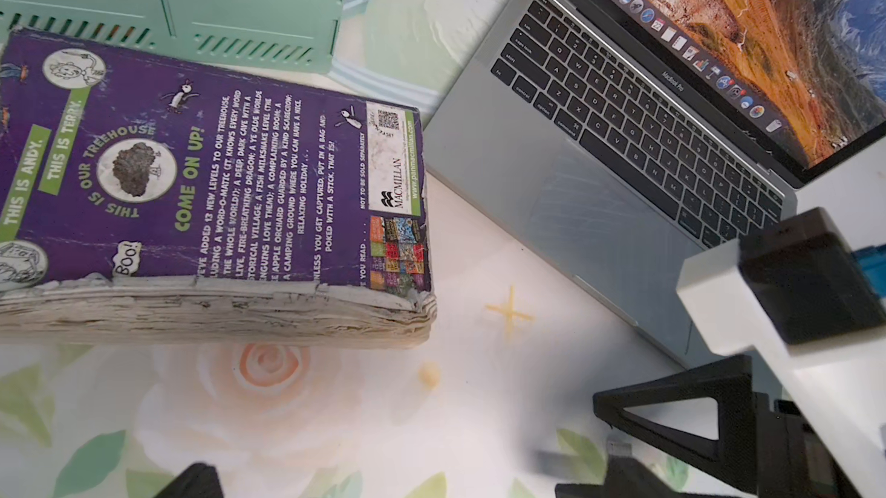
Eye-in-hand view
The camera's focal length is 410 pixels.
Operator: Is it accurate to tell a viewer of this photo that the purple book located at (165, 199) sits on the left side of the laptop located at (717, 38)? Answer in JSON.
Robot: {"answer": "yes"}
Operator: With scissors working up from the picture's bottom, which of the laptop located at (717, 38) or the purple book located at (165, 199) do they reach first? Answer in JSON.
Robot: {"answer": "the purple book"}
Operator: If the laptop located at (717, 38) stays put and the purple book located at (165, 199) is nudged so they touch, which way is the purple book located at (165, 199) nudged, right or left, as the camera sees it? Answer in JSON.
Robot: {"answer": "right"}
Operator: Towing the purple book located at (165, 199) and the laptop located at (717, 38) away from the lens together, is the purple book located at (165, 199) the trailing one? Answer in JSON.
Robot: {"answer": "yes"}
